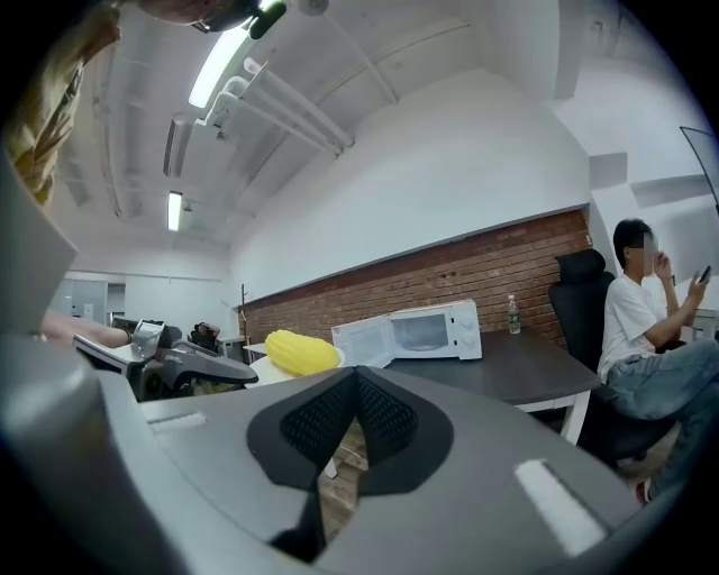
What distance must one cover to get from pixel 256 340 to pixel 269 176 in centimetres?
291.8

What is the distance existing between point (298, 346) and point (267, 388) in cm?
14.3

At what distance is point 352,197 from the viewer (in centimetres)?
152.2

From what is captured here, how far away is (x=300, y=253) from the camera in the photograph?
6.362 feet

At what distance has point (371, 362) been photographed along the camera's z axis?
2.306 ft

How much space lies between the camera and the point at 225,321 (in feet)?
11.554

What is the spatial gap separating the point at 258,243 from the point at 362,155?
2249mm

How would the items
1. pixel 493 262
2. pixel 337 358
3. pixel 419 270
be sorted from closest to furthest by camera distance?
pixel 337 358 < pixel 493 262 < pixel 419 270

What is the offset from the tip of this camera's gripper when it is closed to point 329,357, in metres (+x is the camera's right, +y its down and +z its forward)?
(-0.033, 0.042, 0.103)

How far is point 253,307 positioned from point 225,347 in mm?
1095

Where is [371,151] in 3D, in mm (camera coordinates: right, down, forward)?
(106, -1317, 1413)

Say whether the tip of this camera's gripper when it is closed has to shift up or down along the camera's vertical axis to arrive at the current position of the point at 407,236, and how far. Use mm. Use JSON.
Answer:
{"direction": "up", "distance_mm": 416}

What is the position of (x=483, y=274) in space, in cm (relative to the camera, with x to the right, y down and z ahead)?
(84.1, -7.1, 101.1)

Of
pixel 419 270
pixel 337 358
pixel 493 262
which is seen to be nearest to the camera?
pixel 337 358

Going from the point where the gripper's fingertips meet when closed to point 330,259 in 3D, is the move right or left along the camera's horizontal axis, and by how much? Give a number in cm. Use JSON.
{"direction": "left", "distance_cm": 28.5}

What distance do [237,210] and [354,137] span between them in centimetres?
264.6

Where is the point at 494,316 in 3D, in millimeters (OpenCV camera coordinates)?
(900, 209, 954)

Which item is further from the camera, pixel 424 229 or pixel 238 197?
pixel 238 197

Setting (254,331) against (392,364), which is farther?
(254,331)

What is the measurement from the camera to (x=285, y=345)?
0.212 m

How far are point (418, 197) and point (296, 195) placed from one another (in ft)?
5.577

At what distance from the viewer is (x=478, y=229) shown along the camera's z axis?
939 mm

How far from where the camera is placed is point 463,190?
980 mm

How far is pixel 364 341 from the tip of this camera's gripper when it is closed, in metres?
0.618

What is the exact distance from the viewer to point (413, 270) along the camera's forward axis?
4.261 feet

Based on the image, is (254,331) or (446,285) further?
(254,331)

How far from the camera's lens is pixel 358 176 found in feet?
4.872
